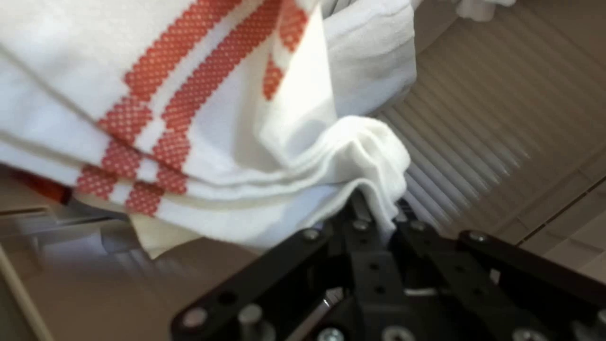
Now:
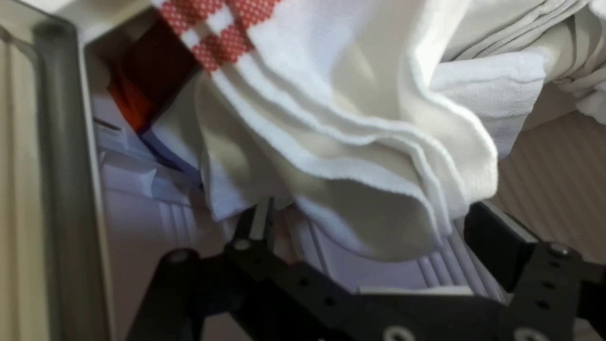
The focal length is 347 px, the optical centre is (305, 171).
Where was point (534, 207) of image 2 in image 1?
[465, 108]
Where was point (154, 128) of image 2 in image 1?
[75, 195]
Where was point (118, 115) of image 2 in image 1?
[35, 195]
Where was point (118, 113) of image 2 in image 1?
[34, 194]
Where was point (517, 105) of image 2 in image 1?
[399, 35]
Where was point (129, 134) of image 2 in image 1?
[55, 208]
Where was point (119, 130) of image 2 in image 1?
[43, 209]
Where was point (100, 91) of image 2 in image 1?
[5, 181]
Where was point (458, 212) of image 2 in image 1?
moved
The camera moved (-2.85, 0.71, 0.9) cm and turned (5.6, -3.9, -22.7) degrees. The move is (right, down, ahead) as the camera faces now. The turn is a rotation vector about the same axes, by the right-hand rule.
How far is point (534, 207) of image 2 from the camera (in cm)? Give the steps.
In image 1: (465, 108)
Lens distortion: small
Without the rotation = (465, 108) rotated by (-5.6, 3.9, 22.7) degrees = (499, 213)
Disparity in x = 499 - 534 = -35 px
Pixels from centre = 499 - 305 = 194 px
Depth = (focal length * move right - pixels from centre * move ahead) / disparity = (347 * (-2.85) - 194 * 0.9) / (-35) = (-988.95 - 174.6) / (-35) = -1163.55 / (-35) = 33.2 cm
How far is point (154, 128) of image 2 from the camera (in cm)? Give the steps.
In image 1: (75, 195)
Lens distortion: small
Without the rotation = (75, 195) rotated by (-5.6, 3.9, 22.7) degrees = (109, 144)
Disparity in x = 109 - 154 = -45 px
Pixels from centre = 109 - 305 = -196 px
Depth = (focal length * move right - pixels from centre * move ahead) / disparity = (347 * (-2.85) - (-196) * 0.9) / (-45) = (-988.95 - (-176.4)) / (-45) = -812.55 / (-45) = 18.1 cm
